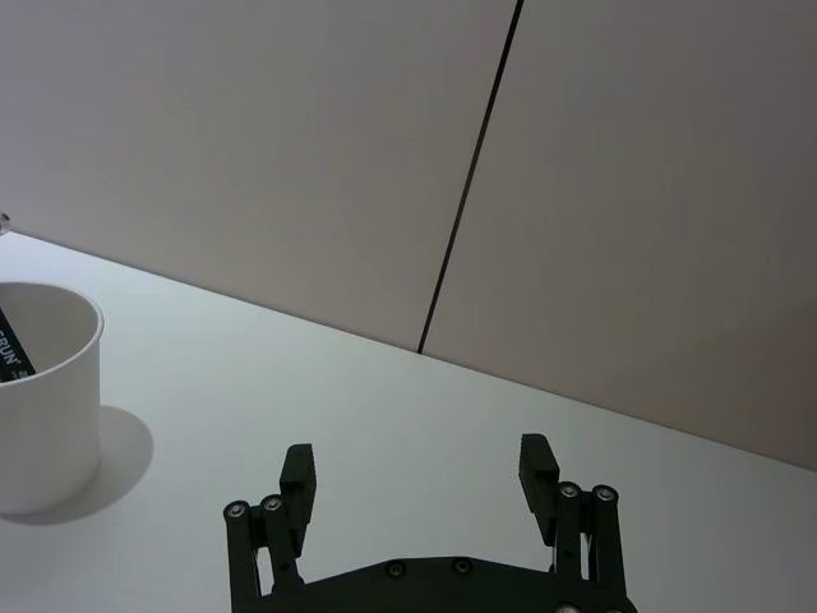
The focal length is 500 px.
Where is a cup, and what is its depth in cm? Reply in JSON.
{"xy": [44, 397], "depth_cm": 24.1}
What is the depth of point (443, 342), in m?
0.483
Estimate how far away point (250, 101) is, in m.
0.396
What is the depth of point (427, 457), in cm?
39.3
